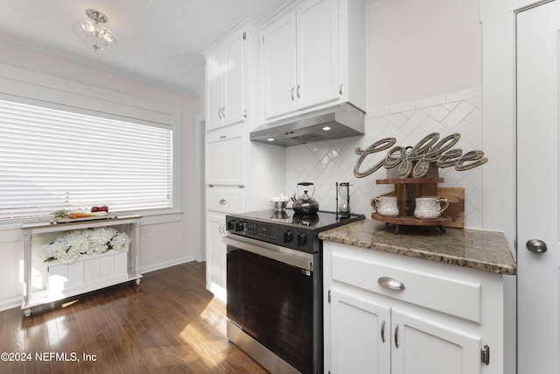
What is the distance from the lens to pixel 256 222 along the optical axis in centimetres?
154

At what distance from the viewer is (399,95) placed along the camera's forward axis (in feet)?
5.28

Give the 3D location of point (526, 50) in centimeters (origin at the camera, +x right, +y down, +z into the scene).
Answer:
(128, -71, 118)

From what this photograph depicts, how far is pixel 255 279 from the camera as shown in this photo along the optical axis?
5.10 ft

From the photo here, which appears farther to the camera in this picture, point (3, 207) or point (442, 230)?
point (3, 207)

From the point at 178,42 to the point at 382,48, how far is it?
197 centimetres

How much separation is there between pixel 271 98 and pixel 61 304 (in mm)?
2993

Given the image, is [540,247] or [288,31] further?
[288,31]

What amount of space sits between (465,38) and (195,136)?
3.41m

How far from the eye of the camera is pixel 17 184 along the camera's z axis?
2.30 m

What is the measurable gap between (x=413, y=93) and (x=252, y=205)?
150 cm

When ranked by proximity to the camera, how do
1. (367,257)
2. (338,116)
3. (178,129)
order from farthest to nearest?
(178,129)
(338,116)
(367,257)

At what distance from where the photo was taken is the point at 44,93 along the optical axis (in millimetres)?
2453

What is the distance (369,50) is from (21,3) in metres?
2.79

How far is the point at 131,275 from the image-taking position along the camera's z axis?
9.33 ft

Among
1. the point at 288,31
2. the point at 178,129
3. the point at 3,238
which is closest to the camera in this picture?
the point at 288,31

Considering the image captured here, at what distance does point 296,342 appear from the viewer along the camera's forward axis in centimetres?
132

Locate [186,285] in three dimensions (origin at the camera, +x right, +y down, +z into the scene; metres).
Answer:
(-1.15, 1.21, 2.78)

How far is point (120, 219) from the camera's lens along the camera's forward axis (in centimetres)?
272

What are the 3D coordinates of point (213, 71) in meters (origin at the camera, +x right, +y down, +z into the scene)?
(-0.69, -1.21, 2.36)

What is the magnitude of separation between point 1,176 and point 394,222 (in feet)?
11.5

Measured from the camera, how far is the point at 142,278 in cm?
298
